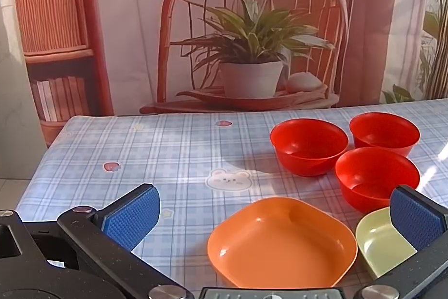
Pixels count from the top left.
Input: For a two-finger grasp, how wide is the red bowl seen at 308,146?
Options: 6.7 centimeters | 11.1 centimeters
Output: 11.1 centimeters
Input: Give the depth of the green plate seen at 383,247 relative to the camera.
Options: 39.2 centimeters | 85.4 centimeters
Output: 39.2 centimeters
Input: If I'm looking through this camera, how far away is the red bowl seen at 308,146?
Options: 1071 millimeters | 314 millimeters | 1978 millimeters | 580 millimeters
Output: 580 millimeters
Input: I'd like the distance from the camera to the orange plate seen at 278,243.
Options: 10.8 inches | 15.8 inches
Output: 15.8 inches
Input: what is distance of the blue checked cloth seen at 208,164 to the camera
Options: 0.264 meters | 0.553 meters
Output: 0.553 meters
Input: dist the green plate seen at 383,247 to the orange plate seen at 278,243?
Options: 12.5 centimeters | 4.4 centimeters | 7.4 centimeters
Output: 12.5 centimeters
